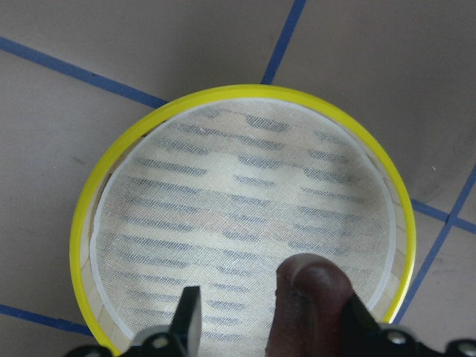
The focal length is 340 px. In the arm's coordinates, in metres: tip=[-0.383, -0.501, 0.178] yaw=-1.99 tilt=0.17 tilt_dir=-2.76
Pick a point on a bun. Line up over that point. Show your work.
Bun: pixel (309, 297)
Spot straight below the gripper: (241, 231)
Offset right in the image ≈ 0.016 m
Offset up in the image ≈ 0.007 m (measured parallel to the ground, though from here the point appears below the landing spot)
Image right, in the arm's axes = (cos(yaw), sin(yaw)) = (cos(-1.99), sin(-1.99)) = (-0.407, -0.913)
Image up, in the arm's axes = (-sin(yaw), cos(yaw)) = (0.913, -0.407)
Move = offset right * image right + offset up * image up = 0.016 * (-0.407, -0.913) + 0.007 * (0.913, -0.407) = (0.000, -0.017) m
Goal = tip + move = (-0.383, -0.501) + (0.000, -0.017) = (-0.383, -0.518) m
Distance to move = sqrt(0.000^2 + (-0.017)^2) = 0.017 m
Lined up to begin with (within 0.02 m)? 0.017 < 0.02, so yes
